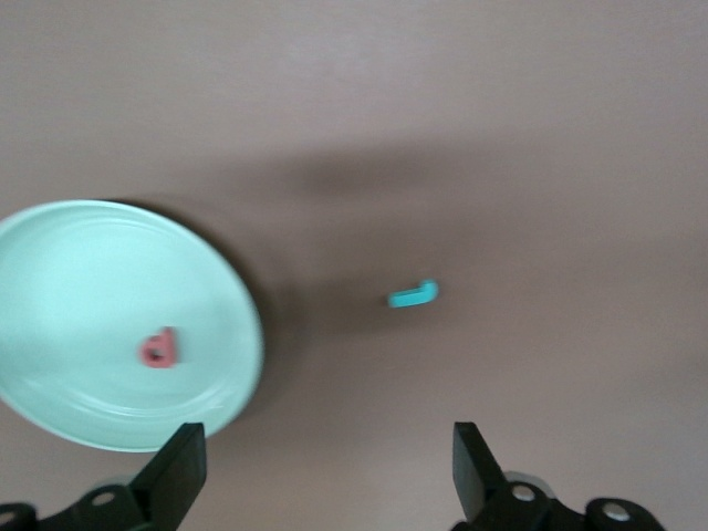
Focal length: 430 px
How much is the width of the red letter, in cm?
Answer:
My estimate is 2.7 centimetres.
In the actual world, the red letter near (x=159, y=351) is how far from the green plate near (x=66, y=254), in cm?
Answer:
About 9.3 centimetres apart.
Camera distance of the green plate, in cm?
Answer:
About 29.1 centimetres.
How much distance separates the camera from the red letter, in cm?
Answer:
32.3 centimetres from the camera.
